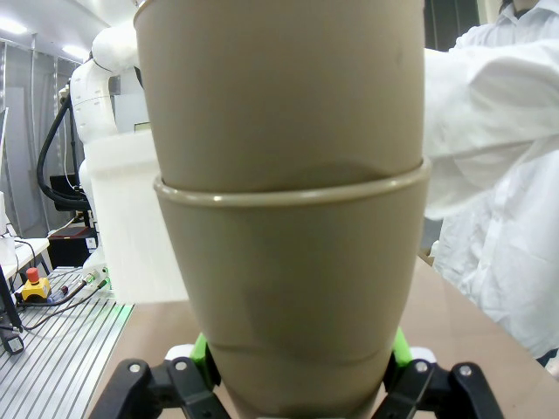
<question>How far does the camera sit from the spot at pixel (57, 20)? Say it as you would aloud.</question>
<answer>two hundred fifty-three centimetres</answer>
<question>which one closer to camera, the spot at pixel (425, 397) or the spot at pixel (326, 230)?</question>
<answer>the spot at pixel (326, 230)</answer>
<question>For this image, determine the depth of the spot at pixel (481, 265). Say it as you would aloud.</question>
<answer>fifty centimetres</answer>
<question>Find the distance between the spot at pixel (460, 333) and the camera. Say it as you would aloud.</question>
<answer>forty-one centimetres</answer>
